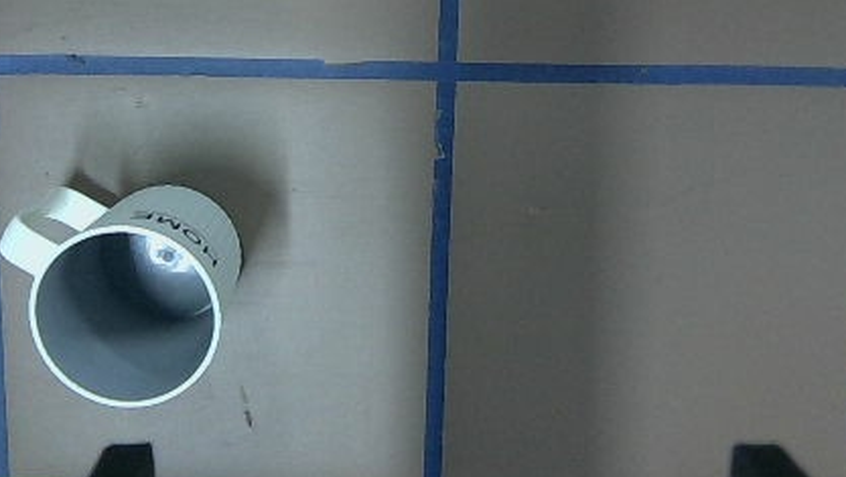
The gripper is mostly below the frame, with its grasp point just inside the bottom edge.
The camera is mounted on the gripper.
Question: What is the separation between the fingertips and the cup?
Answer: 37.0 centimetres.

